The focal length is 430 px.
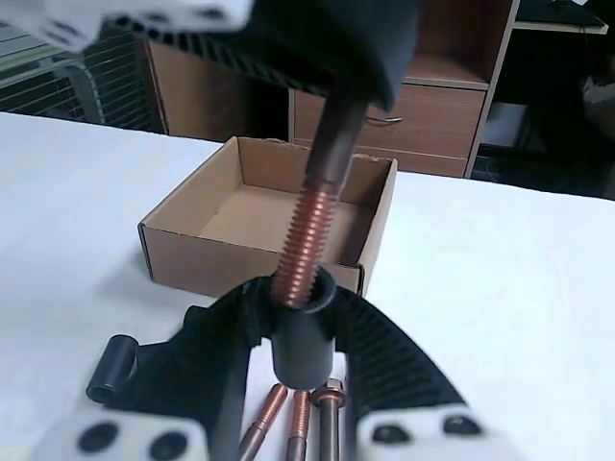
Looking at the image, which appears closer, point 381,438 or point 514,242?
point 381,438

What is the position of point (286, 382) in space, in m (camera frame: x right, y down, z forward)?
(-0.009, 0.048, 0.137)

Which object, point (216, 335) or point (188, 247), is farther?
point (188, 247)

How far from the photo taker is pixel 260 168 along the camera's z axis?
41.3cm

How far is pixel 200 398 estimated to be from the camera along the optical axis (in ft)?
0.281

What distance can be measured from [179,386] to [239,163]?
34.4 cm

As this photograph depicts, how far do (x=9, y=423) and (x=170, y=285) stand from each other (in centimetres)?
12.0

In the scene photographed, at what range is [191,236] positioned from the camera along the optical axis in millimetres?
278

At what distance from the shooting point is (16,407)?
22.9cm

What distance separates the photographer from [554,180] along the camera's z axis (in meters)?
1.742

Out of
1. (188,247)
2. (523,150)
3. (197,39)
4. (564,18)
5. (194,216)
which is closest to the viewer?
(197,39)

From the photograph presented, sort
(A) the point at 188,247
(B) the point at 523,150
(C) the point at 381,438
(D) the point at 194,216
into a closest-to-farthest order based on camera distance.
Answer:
1. (C) the point at 381,438
2. (A) the point at 188,247
3. (D) the point at 194,216
4. (B) the point at 523,150

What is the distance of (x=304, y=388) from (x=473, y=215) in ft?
1.013

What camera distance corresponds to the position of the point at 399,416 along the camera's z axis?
81mm

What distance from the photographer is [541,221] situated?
1.295 feet

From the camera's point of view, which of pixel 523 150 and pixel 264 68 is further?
pixel 523 150

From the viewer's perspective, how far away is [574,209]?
0.411 metres

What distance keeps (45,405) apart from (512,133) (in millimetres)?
1945

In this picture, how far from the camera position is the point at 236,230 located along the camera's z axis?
1.197ft

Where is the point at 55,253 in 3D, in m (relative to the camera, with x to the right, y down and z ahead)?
(-0.201, 0.017, 0.335)

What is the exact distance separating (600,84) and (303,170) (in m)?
1.529

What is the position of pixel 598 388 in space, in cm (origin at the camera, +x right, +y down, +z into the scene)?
(16.3, 9.1, 25.1)

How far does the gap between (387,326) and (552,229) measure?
0.333m
